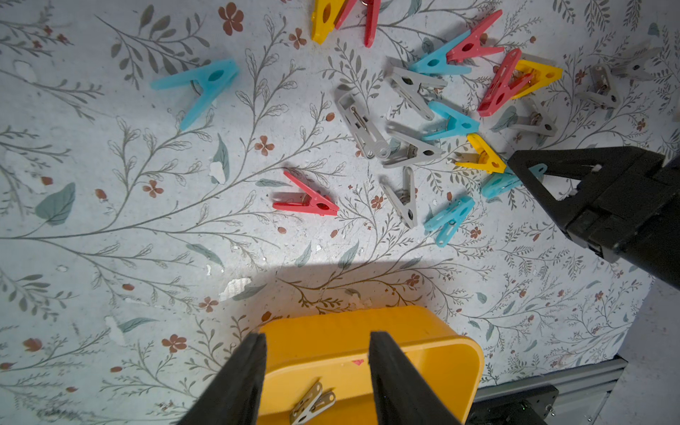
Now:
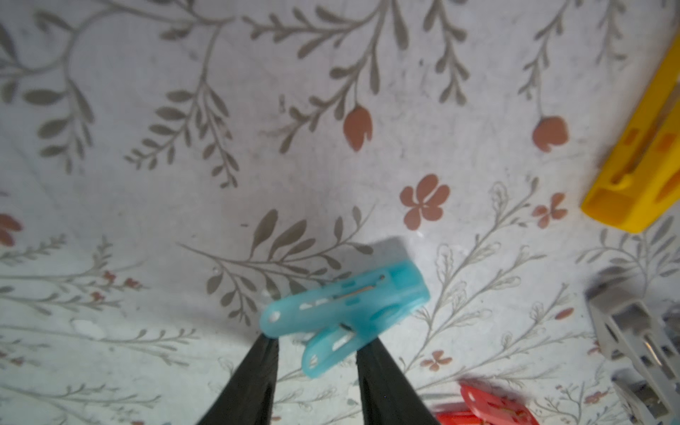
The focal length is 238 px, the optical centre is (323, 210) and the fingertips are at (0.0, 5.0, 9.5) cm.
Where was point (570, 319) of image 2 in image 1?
[334, 122]
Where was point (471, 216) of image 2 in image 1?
[258, 33]
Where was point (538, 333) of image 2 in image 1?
[320, 131]
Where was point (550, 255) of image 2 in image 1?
[307, 69]
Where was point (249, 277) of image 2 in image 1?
[138, 49]
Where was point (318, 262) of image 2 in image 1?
[179, 47]
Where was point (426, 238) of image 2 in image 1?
[237, 43]
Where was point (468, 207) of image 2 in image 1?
[254, 26]
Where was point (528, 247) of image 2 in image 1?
[294, 61]
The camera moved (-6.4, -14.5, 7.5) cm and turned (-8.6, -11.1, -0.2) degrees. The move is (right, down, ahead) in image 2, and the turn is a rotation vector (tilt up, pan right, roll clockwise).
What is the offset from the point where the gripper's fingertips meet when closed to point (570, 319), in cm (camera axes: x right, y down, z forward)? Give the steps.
Same point in image 1: (334, 122)
Lens distortion: small
Without the rotation = (334, 122) rotated by (8.6, 11.1, 0.2) degrees = (384, 75)
Parallax in y = 75 - 319 = -244 px
Pixels from centre = 75 - 210 = -135 px
Depth = (focal length * move down - pixels from centre * move ahead) / parallax = (238 * (-14.5) - (-135) * 7.5) / (-244) = (-3451 - (-1012.5)) / (-244) = -2438.5 / (-244) = 10.0 cm
Right of the camera ≈ 10.4 cm
Down from the camera ≈ 4.3 cm
Offset = (right, down, depth) - fingertips = (10.4, 4.3, 10.0) - (0.0, 5.0, 9.5) = (10.4, -0.7, 0.5) cm
Would the fingertips close on that exact spot? no
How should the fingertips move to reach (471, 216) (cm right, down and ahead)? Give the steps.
Same point in image 1: (258, 33)
Lens distortion: small, but non-square pixels can throw off triangulation
Depth ≈ 8.0 cm
Right of the camera = (x - centre x) * depth / focal length = (471 - 323) * 8.0 / 238 = 5.0 cm
Down from the camera = (y - centre y) * depth / focal length = (216 - 210) * 8.0 / 238 = 0.2 cm
Offset = (right, down, depth) - fingertips = (5.0, 0.2, 8.0) - (0.0, 5.0, 9.5) = (5.0, -4.8, -1.5) cm
Would the fingertips close on that exact spot? no
